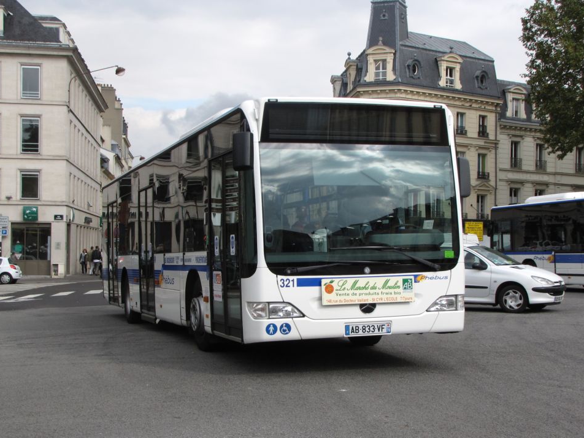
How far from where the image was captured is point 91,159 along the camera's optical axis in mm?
67033

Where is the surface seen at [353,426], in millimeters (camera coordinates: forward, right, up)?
(5587, 462, -1553)

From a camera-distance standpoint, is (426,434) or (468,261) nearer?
(426,434)

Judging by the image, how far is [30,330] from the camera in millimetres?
14312

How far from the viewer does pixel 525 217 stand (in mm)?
11404

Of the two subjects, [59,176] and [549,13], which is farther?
[59,176]

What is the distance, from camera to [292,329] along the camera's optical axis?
25.7 feet

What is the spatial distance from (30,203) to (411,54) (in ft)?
107

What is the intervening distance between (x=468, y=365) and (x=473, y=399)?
7.06ft

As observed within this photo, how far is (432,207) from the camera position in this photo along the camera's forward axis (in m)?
8.35

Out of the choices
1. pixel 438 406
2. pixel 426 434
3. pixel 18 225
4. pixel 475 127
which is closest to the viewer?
pixel 426 434

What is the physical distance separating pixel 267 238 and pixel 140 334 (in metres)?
6.02

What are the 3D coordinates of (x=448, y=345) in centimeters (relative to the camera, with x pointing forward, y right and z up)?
(1086, 228, -184)

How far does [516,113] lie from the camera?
2482 inches

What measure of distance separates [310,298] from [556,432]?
3184 millimetres

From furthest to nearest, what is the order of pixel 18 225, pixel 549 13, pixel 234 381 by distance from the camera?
pixel 18 225 > pixel 549 13 > pixel 234 381

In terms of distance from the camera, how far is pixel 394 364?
899 cm

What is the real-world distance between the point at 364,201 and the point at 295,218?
0.77 m

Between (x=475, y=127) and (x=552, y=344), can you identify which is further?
(x=475, y=127)

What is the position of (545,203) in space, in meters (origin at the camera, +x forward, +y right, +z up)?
(4.51, 1.53, 0.09)

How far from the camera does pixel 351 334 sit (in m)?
7.97

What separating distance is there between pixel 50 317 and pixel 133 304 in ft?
12.7

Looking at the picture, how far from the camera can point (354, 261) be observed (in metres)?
8.00
